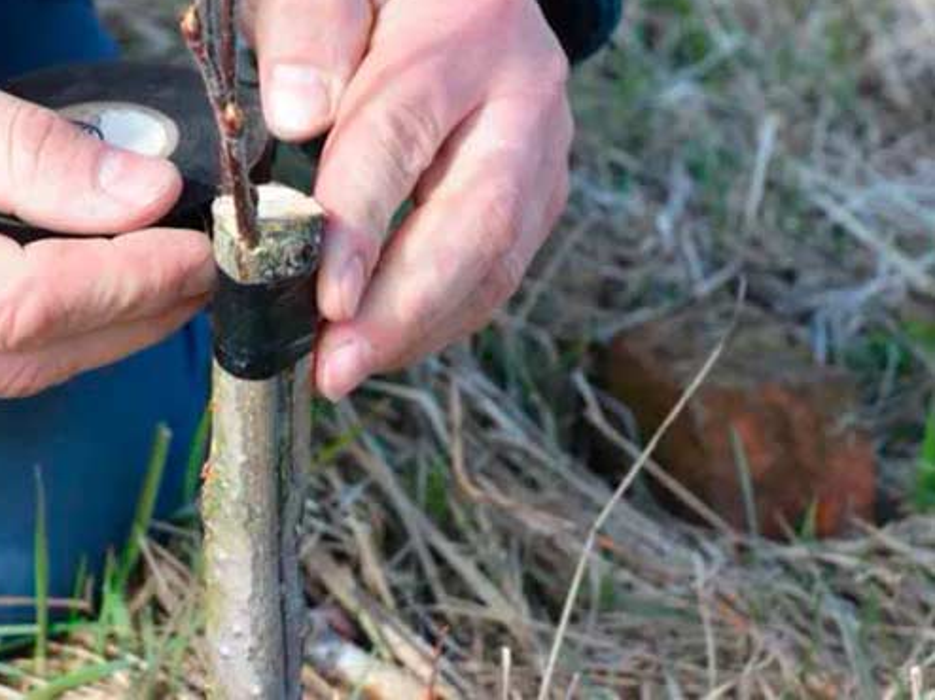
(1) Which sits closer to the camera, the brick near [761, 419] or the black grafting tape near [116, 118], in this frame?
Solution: the black grafting tape
